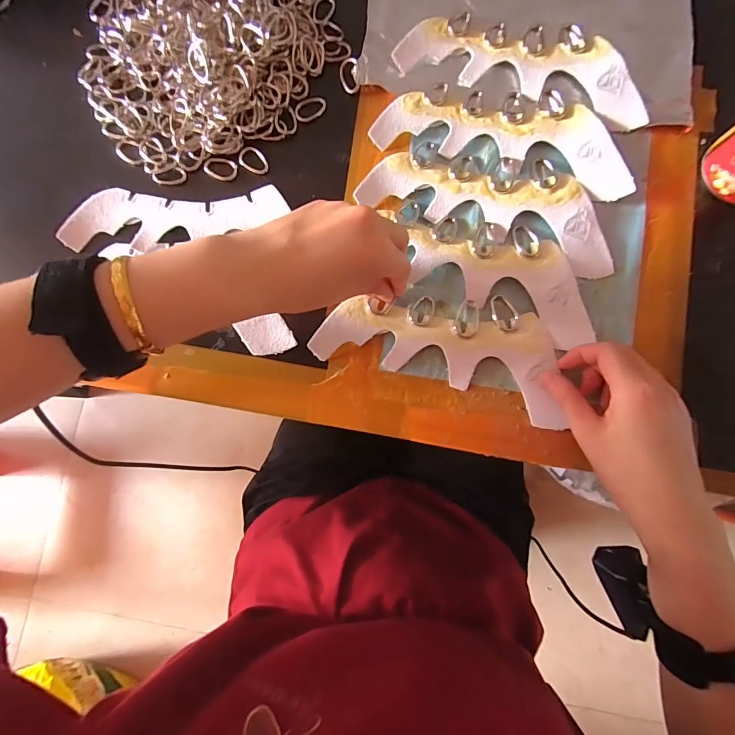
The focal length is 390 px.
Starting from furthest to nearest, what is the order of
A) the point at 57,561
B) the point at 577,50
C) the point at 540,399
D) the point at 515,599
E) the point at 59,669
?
the point at 57,561, the point at 59,669, the point at 515,599, the point at 577,50, the point at 540,399

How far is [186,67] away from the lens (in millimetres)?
332

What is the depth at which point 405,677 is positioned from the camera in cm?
23.9

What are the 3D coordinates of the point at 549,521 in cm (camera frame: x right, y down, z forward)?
(46.4, 39.3, 99.2)

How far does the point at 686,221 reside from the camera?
0.333m

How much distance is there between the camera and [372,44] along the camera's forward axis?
35.2cm

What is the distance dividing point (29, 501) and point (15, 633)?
34.4cm

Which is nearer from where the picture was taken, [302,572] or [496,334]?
[496,334]

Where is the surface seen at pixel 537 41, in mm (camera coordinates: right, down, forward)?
(153, -294, 350)

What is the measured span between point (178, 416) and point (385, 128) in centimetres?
97.5

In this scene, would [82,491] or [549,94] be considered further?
[82,491]

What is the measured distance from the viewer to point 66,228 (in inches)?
13.02

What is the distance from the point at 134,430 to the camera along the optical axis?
3.519 feet

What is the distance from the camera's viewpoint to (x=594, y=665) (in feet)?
3.191

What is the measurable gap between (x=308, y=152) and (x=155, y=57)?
15.8 cm

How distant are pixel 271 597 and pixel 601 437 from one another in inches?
13.02

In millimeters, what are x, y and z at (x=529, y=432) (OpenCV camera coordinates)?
(130, 52, 313)

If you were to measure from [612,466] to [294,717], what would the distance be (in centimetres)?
24.2

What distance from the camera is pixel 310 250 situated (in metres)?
0.235

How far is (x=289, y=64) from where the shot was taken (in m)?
0.344

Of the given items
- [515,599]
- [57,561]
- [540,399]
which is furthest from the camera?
[57,561]

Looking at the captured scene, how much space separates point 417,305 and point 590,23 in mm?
333

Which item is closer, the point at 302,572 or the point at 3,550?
the point at 302,572
